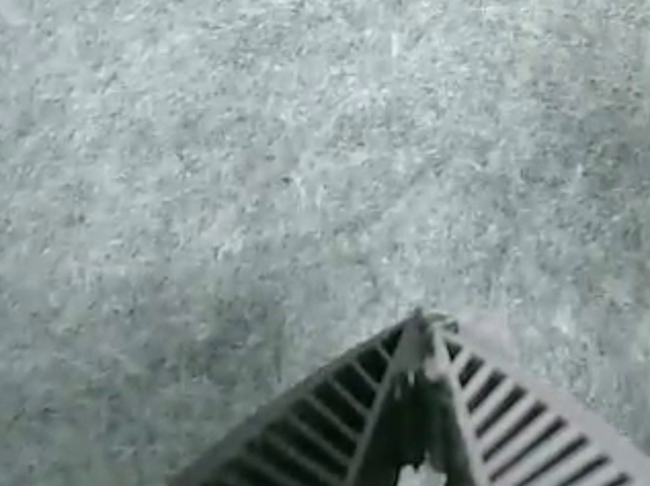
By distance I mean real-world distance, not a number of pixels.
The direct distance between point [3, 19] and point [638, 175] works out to 14.9 cm.
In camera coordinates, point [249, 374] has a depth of 18.1 cm.
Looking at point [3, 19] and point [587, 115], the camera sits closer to point [587, 115].
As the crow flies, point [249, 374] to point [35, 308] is 4.6 cm.
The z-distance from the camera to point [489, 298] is 17.7 cm.
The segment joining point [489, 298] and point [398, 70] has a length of 5.6 cm.
